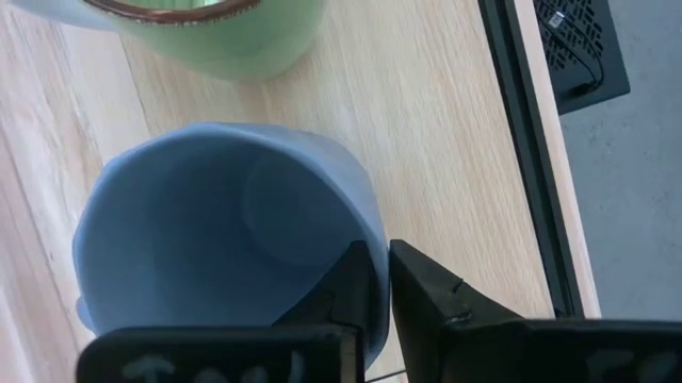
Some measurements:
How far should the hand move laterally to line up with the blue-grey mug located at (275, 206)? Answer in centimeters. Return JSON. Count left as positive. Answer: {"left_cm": 4.4}
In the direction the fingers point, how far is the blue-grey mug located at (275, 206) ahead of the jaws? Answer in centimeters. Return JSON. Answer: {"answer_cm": 6.5}
